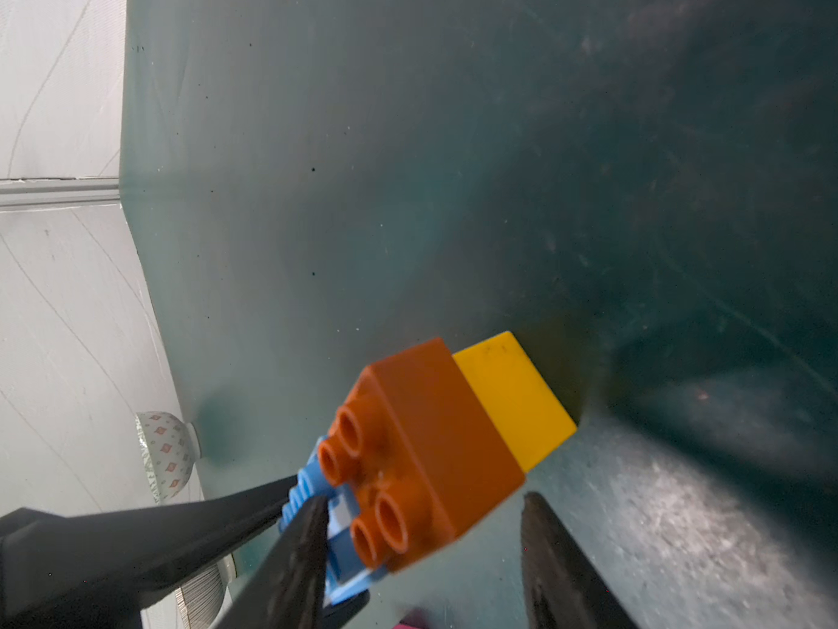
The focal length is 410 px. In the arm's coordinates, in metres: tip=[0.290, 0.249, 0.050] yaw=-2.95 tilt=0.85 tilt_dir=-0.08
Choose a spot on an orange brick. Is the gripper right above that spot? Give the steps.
Orange brick: at (428, 454)
Spot straight below the gripper: (413, 522)
Error right in the picture ≈ 0.012 m
Error up in the picture ≈ 0.027 m
Picture right, in the arm's axes = (cos(yaw), sin(yaw)) = (cos(-2.95), sin(-2.95)) = (-0.982, -0.190)
Picture up, in the arm's axes = (-sin(yaw), cos(yaw)) = (0.190, -0.982)
Move = error right * picture right + error up * picture up = 0.012 * (-0.982, -0.190) + 0.027 * (0.190, -0.982) = (-0.007, -0.029) m
Target = tip + move = (0.290, 0.249) + (-0.007, -0.029) = (0.283, 0.220) m
Distance to move = sqrt((-0.007)^2 + (-0.029)^2) = 0.030 m
Lined up (within 0.02 m)? 0.030 >= 0.02, so no
